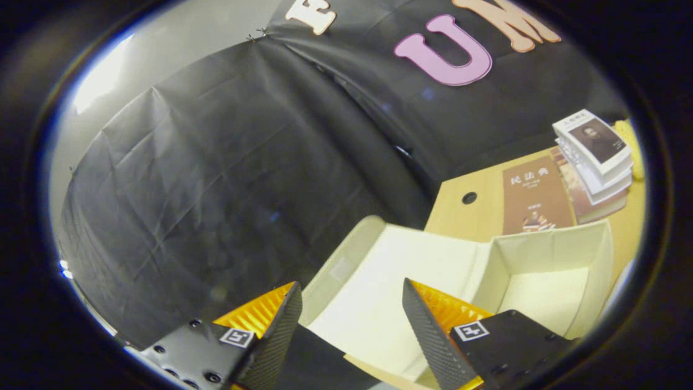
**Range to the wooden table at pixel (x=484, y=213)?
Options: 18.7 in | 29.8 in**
18.7 in

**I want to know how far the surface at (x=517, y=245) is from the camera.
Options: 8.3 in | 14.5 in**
8.3 in

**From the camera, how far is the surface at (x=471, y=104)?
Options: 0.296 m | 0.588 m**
0.588 m

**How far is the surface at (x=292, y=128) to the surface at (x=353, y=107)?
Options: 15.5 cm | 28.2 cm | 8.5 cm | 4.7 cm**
28.2 cm

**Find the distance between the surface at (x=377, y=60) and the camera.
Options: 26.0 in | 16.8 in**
26.0 in

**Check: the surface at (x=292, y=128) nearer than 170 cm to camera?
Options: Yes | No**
Yes

